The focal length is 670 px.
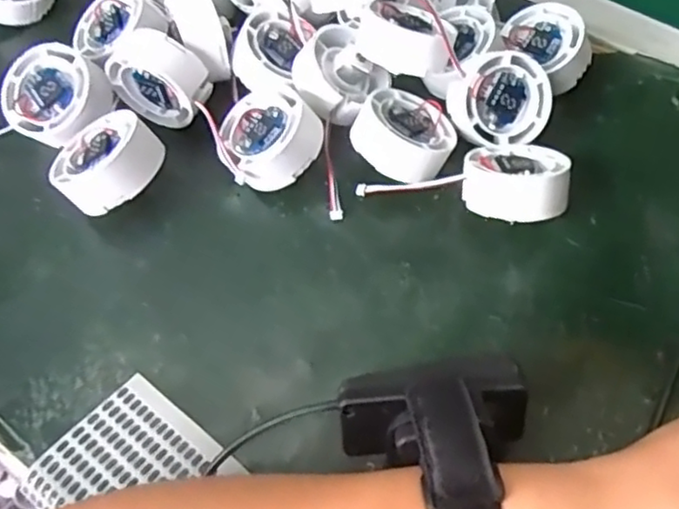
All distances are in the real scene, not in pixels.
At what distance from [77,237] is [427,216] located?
193 mm

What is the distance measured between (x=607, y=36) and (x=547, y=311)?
217 millimetres

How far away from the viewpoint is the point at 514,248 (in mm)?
349

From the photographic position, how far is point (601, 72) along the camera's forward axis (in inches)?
16.33

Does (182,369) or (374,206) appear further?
(374,206)

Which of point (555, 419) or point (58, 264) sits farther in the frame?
point (58, 264)

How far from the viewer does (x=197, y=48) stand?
0.374 metres

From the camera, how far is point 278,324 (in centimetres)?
33.3

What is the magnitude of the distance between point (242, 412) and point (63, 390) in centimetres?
8.3

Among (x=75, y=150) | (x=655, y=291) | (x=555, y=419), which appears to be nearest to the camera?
(x=555, y=419)

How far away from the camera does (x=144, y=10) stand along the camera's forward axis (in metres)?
0.400

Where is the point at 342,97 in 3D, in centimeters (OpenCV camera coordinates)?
(0.2, -9.0, 37.7)

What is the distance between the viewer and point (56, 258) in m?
0.370

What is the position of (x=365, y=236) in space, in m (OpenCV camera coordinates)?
(0.014, -0.010, 0.363)

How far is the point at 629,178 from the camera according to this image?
1.216ft

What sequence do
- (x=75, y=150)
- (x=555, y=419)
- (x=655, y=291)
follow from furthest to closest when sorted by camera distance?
(x=75, y=150) → (x=655, y=291) → (x=555, y=419)

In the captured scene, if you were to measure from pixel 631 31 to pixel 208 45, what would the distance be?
0.277 meters

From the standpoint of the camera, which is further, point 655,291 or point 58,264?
point 58,264

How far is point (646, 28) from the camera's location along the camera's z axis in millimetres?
431

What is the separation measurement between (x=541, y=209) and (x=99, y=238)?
0.237 m

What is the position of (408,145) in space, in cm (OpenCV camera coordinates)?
(3.6, -5.7, 34.6)

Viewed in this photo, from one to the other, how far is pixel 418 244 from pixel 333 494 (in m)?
0.162

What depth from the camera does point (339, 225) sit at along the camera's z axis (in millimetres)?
365
